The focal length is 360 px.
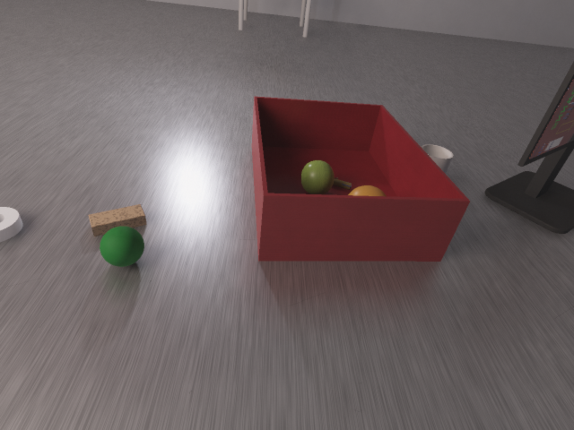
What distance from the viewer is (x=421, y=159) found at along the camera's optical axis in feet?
2.10

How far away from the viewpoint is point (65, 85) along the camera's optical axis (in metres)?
1.06

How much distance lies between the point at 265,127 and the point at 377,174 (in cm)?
27.9

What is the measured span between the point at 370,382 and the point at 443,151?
1.772 ft

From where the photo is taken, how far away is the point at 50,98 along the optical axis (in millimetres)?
973

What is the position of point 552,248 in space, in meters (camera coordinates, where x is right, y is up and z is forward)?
(0.481, -0.061, 0.647)

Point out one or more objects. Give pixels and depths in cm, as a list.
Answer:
- box [117,219]: 55.8 cm
- ball [122,246]: 47.3 cm

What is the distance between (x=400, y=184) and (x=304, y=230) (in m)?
0.30

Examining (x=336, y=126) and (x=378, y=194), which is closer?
(x=378, y=194)

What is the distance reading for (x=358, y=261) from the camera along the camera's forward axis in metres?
0.57

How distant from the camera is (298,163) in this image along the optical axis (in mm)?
807

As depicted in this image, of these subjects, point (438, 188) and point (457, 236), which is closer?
point (438, 188)

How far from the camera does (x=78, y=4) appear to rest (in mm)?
2205

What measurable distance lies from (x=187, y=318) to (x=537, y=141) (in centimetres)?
57.5

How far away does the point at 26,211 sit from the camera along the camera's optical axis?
22.87 inches

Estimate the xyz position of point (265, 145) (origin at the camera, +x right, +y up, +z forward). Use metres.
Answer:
(-0.051, 0.167, 0.859)

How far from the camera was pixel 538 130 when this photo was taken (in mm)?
539

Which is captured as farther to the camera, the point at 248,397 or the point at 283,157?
the point at 283,157
